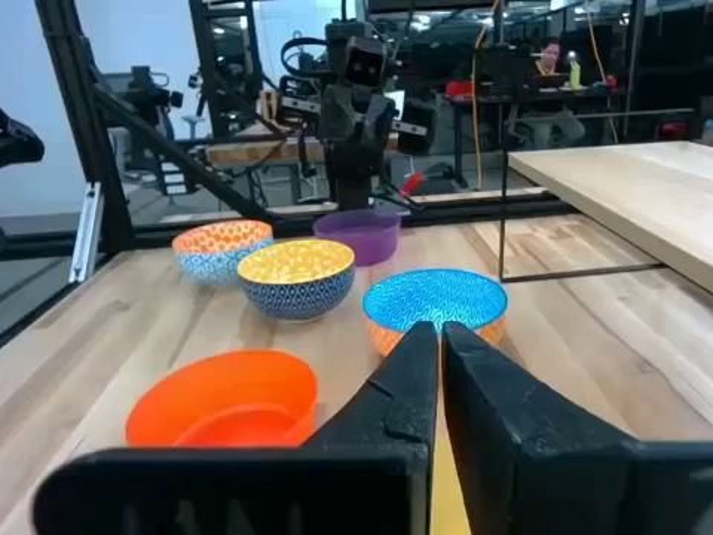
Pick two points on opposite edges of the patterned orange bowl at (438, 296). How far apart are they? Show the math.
Physical size ~ 11.3 cm
Opposite edges: (367, 316), (507, 301)
Size in the image = sqrt((507 - 367)**2 + (316 - 301)**2) = 141 px
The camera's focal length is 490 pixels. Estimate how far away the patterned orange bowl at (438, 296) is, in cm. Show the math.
Distance = focal length * physical size / size in the image = 490 * 11.3 / 141 = 39.3 cm
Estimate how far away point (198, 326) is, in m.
0.495
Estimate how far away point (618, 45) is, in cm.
359.2
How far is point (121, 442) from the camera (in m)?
0.341
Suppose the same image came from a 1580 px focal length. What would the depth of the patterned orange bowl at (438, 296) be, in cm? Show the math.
Distance = focal length * physical size / size in the image = 1580 * 11.3 / 141 = 126.6 cm
